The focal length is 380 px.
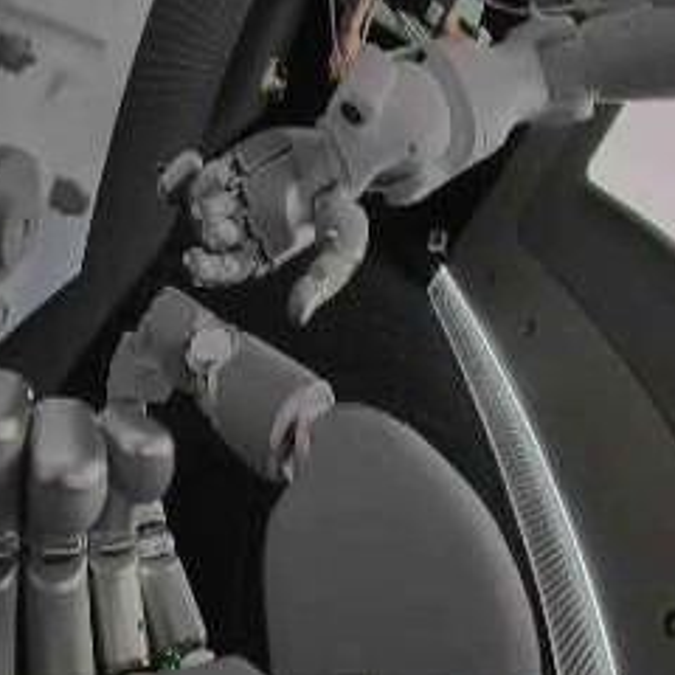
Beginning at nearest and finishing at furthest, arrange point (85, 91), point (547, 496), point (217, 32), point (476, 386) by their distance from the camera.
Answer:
point (85, 91) < point (217, 32) < point (547, 496) < point (476, 386)

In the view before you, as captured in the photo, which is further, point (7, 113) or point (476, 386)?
point (476, 386)

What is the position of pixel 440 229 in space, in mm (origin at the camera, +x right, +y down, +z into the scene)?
(756, -634, 2792)

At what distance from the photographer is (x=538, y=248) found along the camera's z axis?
2.196 m

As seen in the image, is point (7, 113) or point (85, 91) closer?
point (7, 113)

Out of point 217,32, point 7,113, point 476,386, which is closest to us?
point 7,113

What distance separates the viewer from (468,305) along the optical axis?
2.498 meters

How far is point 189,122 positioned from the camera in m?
0.526

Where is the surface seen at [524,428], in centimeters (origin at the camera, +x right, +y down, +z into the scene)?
(93.6, 30.9, 179.6)

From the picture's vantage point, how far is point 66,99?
0.172 metres

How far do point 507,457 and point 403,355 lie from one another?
2.137 feet

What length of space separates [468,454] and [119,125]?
5.582 feet

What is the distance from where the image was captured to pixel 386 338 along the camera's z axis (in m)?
1.885

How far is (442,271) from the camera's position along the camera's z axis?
9.266 feet

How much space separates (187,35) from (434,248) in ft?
8.478

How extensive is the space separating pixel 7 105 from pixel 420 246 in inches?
113.43

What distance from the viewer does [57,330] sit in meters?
0.294

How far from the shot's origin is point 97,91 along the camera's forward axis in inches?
8.10

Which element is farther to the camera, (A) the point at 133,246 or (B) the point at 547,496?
(B) the point at 547,496

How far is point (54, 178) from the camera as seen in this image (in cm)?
19.2

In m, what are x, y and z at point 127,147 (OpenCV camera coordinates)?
(-0.188, -0.158, 0.319)

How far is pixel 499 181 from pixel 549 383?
134.0cm

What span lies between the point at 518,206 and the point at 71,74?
8.858 ft
